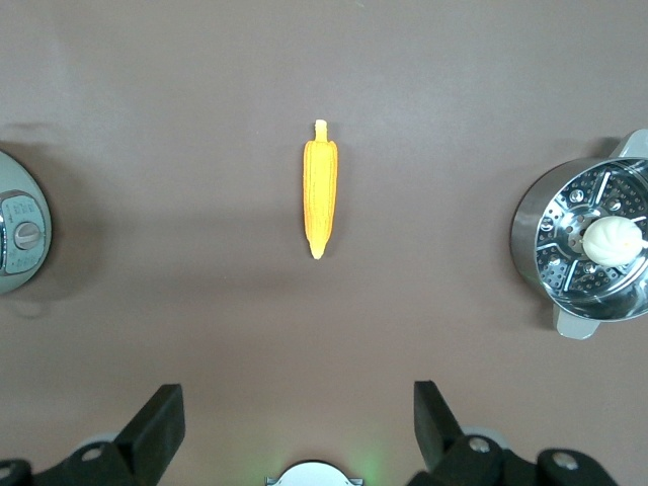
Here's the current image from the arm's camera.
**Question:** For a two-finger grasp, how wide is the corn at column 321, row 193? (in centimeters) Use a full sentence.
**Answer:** In reality, the corn at column 321, row 193 is 5.0 cm wide.

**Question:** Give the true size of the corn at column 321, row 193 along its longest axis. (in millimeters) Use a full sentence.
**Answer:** Tip to tip, the corn at column 321, row 193 measures about 211 mm.

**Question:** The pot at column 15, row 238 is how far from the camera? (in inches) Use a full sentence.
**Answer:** In camera coordinates, the pot at column 15, row 238 has a depth of 21.4 in.

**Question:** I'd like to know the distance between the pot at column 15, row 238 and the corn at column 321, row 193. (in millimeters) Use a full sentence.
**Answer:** The segment joining the pot at column 15, row 238 and the corn at column 321, row 193 has a length of 434 mm.

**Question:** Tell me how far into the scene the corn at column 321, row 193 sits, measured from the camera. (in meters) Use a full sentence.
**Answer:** The corn at column 321, row 193 lies at roughly 0.576 m from the camera.

